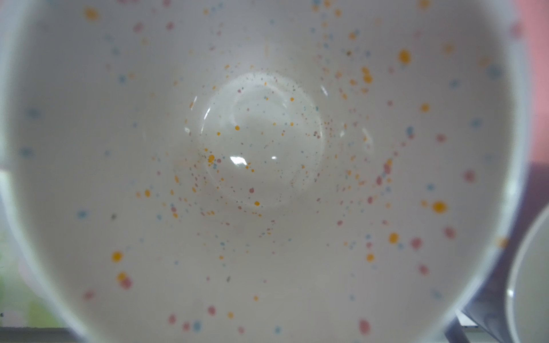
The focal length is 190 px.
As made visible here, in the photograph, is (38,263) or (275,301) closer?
(38,263)

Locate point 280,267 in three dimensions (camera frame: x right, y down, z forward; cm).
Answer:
(0.5, 3.4, 6.9)

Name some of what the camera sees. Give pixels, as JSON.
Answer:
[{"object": "speckled white cup", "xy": [268, 177]}]

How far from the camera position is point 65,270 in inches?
1.56

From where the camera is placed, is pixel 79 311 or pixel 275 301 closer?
pixel 79 311

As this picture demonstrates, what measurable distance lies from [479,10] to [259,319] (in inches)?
3.53

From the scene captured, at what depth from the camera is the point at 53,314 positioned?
156 mm

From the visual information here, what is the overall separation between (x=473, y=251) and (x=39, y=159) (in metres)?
0.10

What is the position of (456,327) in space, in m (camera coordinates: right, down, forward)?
(0.129, 0.104, 0.132)

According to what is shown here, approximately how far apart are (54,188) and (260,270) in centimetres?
6.0

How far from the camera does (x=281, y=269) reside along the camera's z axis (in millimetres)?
68

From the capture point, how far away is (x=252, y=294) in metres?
0.06

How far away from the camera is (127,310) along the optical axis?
44mm

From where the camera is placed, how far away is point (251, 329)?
52 mm

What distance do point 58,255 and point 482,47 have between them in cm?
10.4

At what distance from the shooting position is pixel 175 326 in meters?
0.05

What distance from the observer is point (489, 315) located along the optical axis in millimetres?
83
